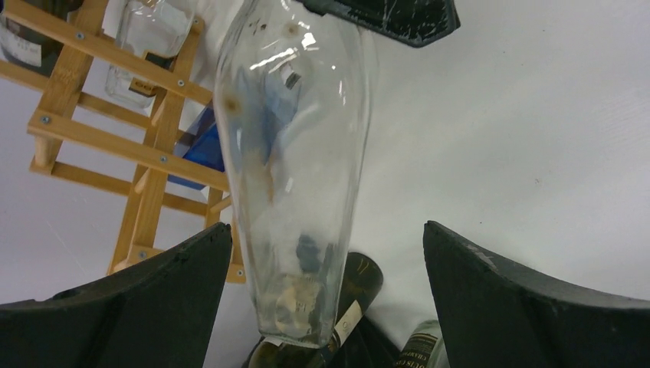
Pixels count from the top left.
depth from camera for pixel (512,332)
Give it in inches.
3.0 in

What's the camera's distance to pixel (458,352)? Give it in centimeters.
10.8 cm

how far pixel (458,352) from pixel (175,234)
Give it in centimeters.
63.0 cm

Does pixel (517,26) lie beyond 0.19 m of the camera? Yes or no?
yes

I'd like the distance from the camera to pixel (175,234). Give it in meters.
0.637 m

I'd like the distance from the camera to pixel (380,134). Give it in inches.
14.5 in

